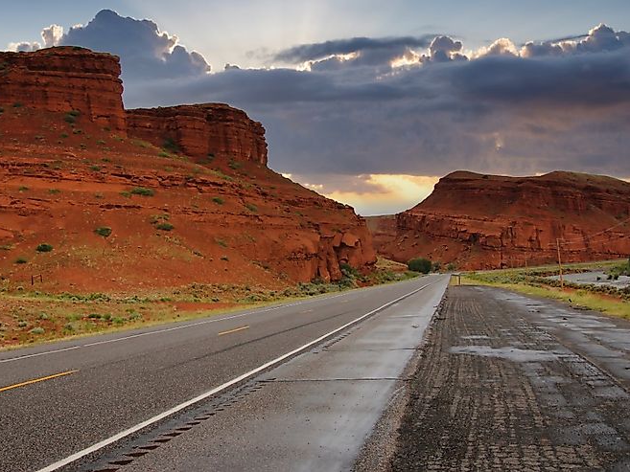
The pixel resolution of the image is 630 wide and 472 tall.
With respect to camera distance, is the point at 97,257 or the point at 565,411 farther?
the point at 97,257

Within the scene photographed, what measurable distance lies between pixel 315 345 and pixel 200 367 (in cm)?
445

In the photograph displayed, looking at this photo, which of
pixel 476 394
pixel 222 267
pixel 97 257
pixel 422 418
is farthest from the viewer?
pixel 222 267

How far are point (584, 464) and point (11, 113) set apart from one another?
226ft

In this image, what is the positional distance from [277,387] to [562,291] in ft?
154

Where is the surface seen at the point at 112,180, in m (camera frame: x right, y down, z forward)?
(-17.78, -4.89, 58.16)

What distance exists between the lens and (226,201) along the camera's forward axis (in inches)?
2655

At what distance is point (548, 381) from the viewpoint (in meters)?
10.5

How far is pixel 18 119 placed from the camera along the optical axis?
64370mm

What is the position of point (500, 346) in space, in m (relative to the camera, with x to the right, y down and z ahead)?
(4.29, 2.56, 15.75)

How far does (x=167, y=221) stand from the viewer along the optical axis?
5738 cm

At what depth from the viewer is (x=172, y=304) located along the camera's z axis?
128ft

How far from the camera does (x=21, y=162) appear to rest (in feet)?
179

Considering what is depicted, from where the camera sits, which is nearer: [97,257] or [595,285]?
[97,257]

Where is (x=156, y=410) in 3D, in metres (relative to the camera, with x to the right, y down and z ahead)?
(-2.02, 2.23, 8.47)

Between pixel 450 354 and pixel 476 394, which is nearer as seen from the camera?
pixel 476 394

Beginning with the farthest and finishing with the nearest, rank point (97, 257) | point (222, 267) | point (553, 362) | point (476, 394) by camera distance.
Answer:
point (222, 267) > point (97, 257) > point (553, 362) > point (476, 394)

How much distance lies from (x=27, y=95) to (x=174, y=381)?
66246mm

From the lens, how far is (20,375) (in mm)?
11706

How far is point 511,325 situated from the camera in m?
21.9

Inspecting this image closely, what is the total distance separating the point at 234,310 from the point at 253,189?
4210cm

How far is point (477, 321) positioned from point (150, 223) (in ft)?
123

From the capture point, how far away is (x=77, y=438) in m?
7.00
